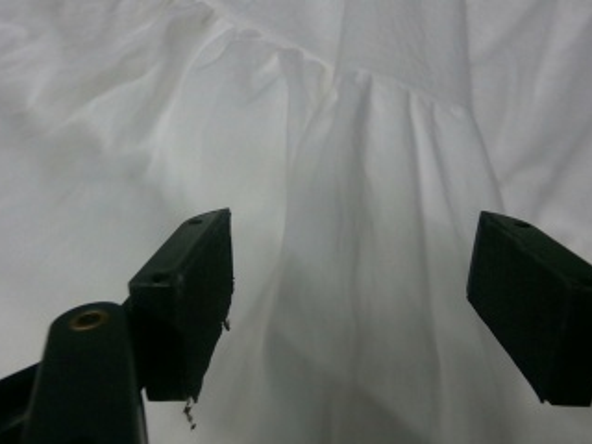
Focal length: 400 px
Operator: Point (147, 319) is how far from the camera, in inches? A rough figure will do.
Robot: 3 inches
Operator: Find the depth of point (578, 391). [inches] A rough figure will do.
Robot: 3 inches
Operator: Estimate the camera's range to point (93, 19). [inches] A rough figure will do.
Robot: 12 inches
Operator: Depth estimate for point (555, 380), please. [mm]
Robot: 73 millimeters
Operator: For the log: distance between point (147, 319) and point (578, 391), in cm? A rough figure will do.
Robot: 8 centimeters
